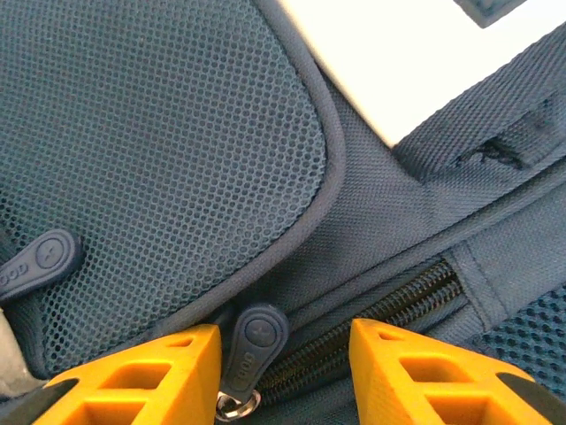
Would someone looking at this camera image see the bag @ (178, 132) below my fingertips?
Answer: No.
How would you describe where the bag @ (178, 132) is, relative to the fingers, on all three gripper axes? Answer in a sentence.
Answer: Go 0.026m to the left, 0.051m up and 0.017m forward.
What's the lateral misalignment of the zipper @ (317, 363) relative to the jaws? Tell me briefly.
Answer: Maybe 0.011m to the right.
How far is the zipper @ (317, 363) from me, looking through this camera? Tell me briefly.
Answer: Approximately 0.104m.
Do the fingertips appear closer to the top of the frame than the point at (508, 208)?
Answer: No.
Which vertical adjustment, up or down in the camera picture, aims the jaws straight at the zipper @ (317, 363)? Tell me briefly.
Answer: Down, in the image.
